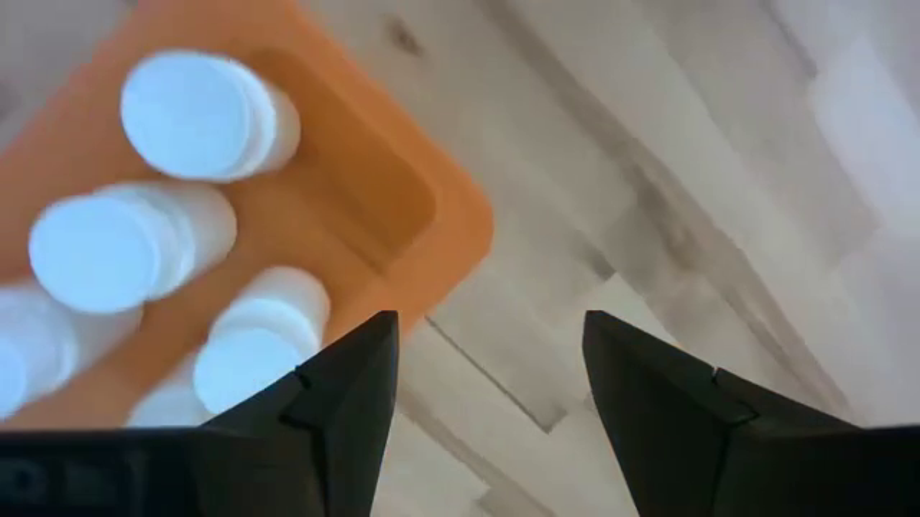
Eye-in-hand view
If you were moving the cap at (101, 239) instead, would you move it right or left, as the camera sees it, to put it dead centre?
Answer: right
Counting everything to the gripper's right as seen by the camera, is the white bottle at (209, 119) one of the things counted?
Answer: no
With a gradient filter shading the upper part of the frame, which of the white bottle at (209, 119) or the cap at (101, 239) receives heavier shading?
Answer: the white bottle
